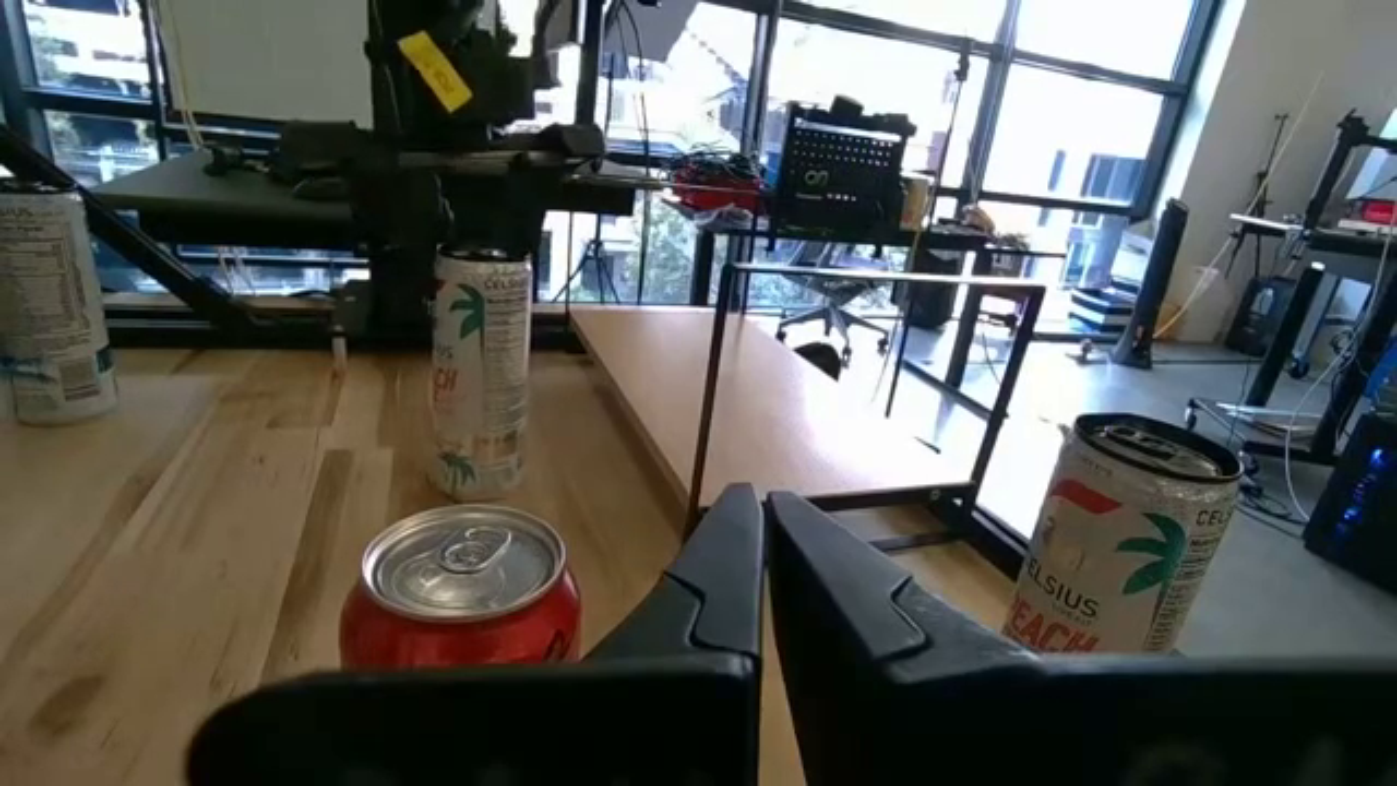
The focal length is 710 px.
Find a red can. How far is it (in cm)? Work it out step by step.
Pixel: (470, 588)
Edge pixels: (352, 590), (574, 580)
Span in pixels = √((574 - 352)² + (590 - 580)²) = 222 px
Physical span ≈ 5.7 cm
Depth = focal length · physical span / span in pixels = 710 · 5.7 / 222 = 18.2 cm
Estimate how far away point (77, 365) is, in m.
0.469
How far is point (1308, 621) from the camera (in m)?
1.956
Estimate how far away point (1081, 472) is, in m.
0.251
